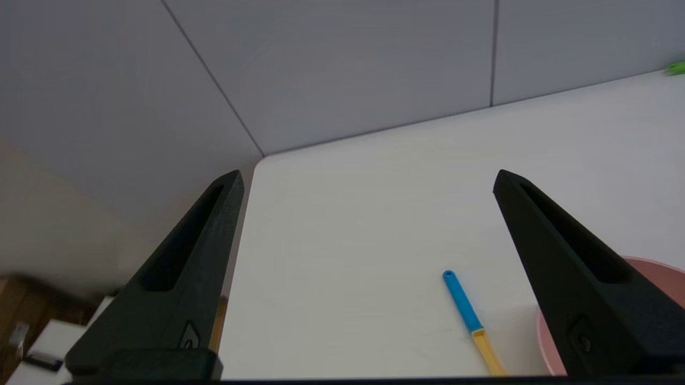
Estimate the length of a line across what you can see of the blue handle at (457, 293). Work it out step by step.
Actual size ~ 7.3 cm
Edges: (446, 270), (476, 330)
Size in the image = sqrt((476 - 446)**2 + (330 - 270)**2) = 67 px
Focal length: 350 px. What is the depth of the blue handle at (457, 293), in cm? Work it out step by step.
Distance from the camera = focal length * actual size / size in the image = 350 * 7.3 / 67 = 38.1 cm
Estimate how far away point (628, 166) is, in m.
0.433
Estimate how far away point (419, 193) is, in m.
0.495
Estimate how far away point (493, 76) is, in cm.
51.8
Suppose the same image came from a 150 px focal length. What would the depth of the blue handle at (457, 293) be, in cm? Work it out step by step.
Distance from the camera = focal length * actual size / size in the image = 150 * 7.3 / 67 = 16.3 cm
